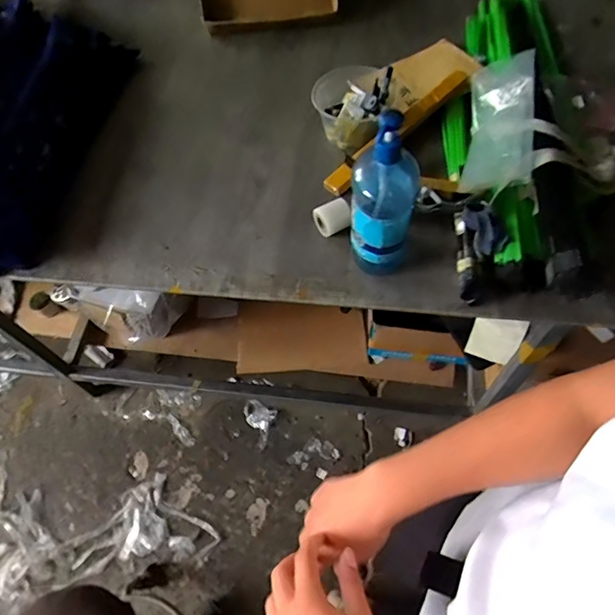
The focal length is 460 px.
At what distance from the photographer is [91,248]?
808mm

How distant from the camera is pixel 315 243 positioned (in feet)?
2.64

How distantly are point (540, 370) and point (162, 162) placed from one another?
917mm

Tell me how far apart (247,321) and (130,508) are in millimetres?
604

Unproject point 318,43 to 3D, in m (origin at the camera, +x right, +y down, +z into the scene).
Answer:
(0.026, -0.627, 1.083)

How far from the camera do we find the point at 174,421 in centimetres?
141.5

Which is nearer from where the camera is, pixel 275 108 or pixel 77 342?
pixel 275 108

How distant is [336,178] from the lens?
80.2 centimetres

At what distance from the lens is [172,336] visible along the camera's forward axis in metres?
1.35

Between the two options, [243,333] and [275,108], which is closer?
[275,108]

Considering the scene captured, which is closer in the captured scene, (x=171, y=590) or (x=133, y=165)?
(x=133, y=165)

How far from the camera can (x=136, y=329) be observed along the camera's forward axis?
128.8cm

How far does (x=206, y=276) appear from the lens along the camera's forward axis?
0.76 m

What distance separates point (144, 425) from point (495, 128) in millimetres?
1216

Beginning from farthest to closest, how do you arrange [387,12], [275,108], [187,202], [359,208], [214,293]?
[387,12]
[275,108]
[187,202]
[214,293]
[359,208]

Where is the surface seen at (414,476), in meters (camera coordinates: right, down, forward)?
(0.096, 0.152, 0.411)

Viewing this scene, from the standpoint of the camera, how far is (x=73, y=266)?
788 mm

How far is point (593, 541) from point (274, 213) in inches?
26.74

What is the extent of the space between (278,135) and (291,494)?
3.070 ft

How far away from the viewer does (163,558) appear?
3.902ft

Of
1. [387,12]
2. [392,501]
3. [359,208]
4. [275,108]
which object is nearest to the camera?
[392,501]

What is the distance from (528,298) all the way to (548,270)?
0.05m

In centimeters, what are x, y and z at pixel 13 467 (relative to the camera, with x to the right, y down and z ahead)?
(-86.6, 47.2, 134.7)
